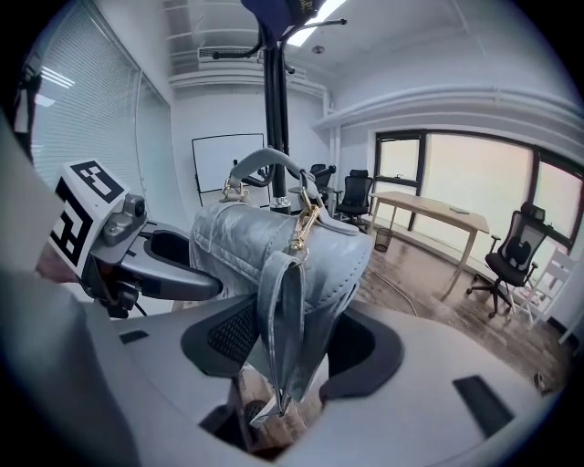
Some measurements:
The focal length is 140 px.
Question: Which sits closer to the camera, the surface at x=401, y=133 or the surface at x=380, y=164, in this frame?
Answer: the surface at x=401, y=133

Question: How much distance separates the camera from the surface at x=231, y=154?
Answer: roughly 2.07 meters

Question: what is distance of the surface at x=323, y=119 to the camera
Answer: roughly 2.30 meters

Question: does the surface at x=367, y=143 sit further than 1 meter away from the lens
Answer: yes

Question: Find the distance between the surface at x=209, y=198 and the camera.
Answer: roughly 2.23 meters

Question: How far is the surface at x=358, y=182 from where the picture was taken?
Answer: roughly 2.28 meters

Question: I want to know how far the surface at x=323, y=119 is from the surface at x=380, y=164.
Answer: roughly 1.46 meters

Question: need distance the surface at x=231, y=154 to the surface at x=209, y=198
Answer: roughly 0.86 meters

